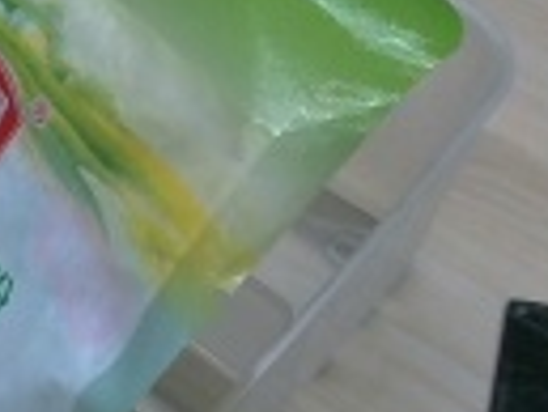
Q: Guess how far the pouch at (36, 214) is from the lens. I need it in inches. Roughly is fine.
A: 7 in.
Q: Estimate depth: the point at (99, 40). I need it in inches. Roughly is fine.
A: 6 in.
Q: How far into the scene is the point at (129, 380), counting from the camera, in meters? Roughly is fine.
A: 0.16 m.
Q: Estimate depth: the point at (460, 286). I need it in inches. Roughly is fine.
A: 13 in.
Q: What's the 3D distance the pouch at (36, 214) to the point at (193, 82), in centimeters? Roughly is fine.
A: 4 cm.
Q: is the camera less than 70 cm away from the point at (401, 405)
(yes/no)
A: Yes.
